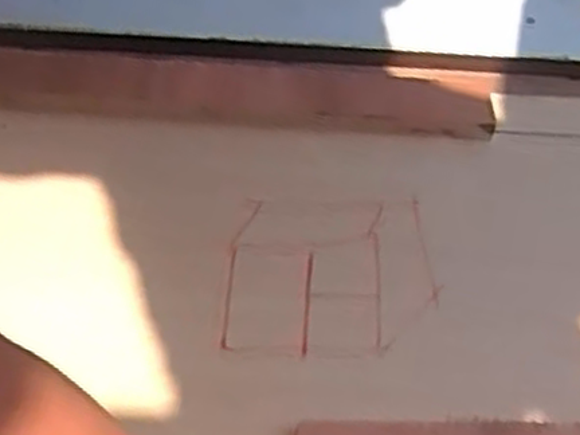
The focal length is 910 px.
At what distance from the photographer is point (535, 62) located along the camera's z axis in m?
0.847

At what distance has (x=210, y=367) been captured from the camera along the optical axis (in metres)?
0.624

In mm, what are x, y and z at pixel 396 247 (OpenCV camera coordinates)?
(82, 22, 707)

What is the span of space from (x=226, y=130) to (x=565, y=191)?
0.286 meters

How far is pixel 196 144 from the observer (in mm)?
751

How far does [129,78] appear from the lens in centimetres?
78.6

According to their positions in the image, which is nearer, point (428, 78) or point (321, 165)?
point (321, 165)

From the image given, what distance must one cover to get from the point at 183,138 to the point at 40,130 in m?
0.120

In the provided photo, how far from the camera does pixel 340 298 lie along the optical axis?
2.201 ft

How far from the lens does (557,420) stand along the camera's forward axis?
23.77 inches

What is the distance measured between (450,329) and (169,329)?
0.197 metres

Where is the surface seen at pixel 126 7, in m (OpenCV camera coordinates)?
(-0.153, -0.197, 0.835)

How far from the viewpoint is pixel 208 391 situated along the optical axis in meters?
0.613

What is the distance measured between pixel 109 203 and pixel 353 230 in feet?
0.630

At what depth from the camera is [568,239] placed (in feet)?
2.346

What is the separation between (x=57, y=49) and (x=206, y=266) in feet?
0.915

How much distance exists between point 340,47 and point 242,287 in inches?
11.29

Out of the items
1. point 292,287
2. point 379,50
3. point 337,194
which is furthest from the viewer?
point 379,50

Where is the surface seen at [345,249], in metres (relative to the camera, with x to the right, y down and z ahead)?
(0.042, 0.023, 0.701)

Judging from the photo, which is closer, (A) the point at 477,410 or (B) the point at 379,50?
(A) the point at 477,410

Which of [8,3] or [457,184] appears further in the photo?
[8,3]

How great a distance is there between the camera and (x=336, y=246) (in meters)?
0.700

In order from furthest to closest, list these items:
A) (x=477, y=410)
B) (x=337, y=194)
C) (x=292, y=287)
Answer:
(x=337, y=194), (x=292, y=287), (x=477, y=410)
